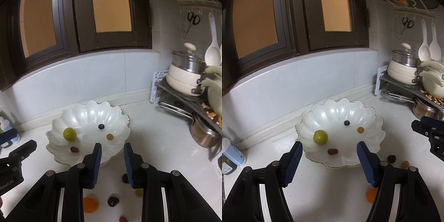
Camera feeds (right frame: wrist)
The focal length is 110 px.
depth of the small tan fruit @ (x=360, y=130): 35.3 cm
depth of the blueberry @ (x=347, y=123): 38.9 cm
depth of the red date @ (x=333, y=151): 29.9 cm
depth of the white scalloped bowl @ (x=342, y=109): 42.4 cm
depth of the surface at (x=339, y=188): 22.5 cm
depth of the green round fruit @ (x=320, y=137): 30.9 cm
